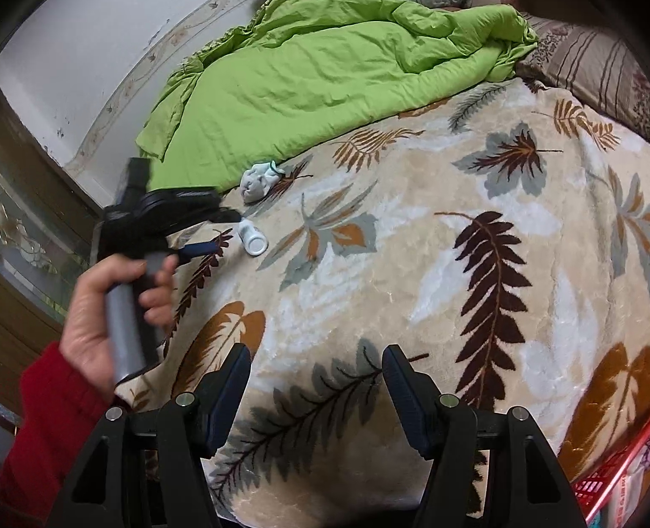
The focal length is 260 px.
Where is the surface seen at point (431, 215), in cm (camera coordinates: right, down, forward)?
(10.0, -4.7, 22.9)

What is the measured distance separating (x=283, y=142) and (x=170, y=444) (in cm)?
52.3

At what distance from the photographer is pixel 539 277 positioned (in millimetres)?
138

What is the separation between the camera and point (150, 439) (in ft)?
0.178

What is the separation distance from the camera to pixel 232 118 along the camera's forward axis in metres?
0.512

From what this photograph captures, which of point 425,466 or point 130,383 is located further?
point 130,383

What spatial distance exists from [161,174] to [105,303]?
566 mm

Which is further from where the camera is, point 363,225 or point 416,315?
point 363,225

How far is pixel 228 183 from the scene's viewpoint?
537mm

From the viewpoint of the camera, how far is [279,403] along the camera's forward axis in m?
0.176

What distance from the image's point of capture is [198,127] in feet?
1.723

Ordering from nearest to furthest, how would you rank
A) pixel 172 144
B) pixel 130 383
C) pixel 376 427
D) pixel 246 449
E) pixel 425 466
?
pixel 425 466 → pixel 376 427 → pixel 246 449 → pixel 130 383 → pixel 172 144

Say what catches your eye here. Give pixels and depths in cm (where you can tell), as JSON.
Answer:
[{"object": "bottle", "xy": [253, 238], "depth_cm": 31.6}, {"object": "striped pillow", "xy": [596, 69]}, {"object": "red basket", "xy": [608, 488]}]

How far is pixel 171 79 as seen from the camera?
0.532 meters

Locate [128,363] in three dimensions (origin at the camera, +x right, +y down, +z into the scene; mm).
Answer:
(-139, 68, 134)

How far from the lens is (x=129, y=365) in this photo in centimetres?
13.4

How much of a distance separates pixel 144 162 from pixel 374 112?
1.274 feet

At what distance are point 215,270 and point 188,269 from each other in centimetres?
8.1
